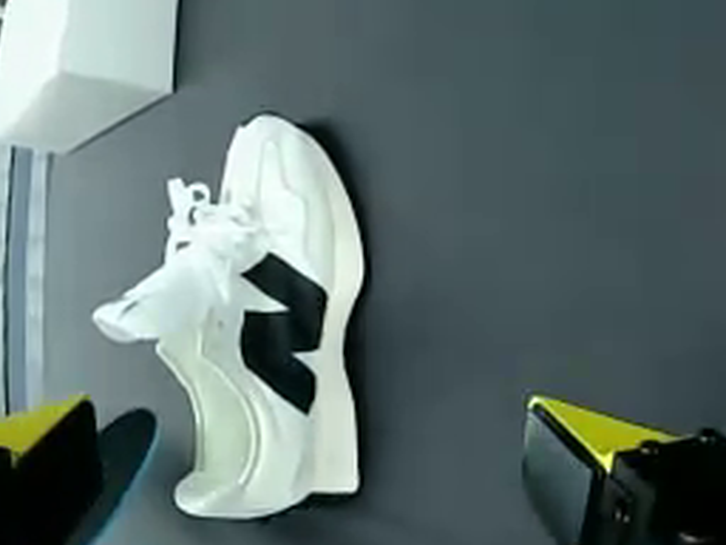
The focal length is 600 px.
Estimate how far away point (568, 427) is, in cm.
9.1
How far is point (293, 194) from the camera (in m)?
0.406
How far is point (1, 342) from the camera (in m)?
1.261
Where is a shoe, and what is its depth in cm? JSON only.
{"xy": [250, 299], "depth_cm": 38.0}
